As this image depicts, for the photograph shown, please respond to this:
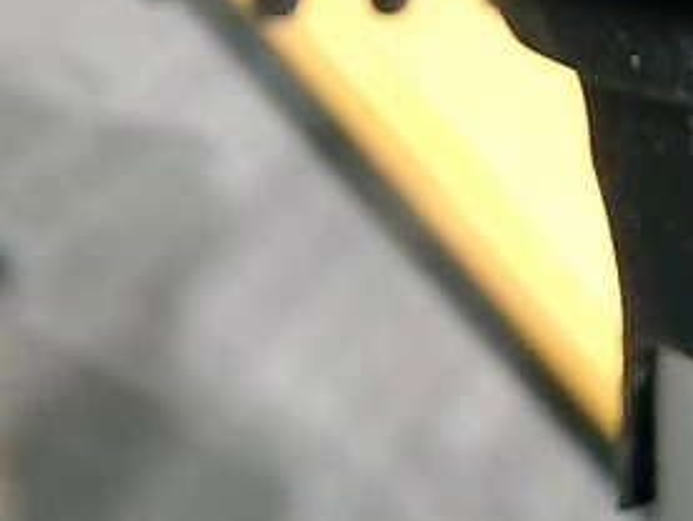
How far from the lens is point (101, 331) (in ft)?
1.731

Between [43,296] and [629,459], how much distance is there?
1.550 feet

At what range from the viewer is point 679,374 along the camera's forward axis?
0.094 meters

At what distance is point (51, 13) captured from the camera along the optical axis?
1.741 ft

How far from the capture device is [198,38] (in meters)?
0.580

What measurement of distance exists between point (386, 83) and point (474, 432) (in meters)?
0.345

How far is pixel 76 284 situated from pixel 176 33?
0.209 m

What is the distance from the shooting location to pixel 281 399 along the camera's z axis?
1.912 ft

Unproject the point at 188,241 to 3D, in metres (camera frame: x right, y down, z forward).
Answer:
(-0.118, -0.014, 0.561)

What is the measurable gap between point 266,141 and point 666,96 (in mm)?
545

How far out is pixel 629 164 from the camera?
8.0 cm

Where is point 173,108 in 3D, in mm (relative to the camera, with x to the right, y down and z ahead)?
(-133, -117, 565)

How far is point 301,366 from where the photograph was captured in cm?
59.2

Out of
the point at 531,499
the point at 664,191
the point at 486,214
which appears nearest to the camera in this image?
the point at 664,191

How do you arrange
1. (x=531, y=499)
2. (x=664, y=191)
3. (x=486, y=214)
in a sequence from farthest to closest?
1. (x=531, y=499)
2. (x=486, y=214)
3. (x=664, y=191)

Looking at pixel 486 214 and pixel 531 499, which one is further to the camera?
pixel 531 499

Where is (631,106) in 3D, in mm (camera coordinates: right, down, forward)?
(28, -15, 74)

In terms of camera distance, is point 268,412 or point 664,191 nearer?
point 664,191

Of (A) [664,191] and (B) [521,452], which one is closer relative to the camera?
(A) [664,191]

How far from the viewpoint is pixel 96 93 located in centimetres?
54.1

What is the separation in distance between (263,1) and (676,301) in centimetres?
9.8

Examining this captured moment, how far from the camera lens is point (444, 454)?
64.0 centimetres

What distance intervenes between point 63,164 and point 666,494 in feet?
1.630
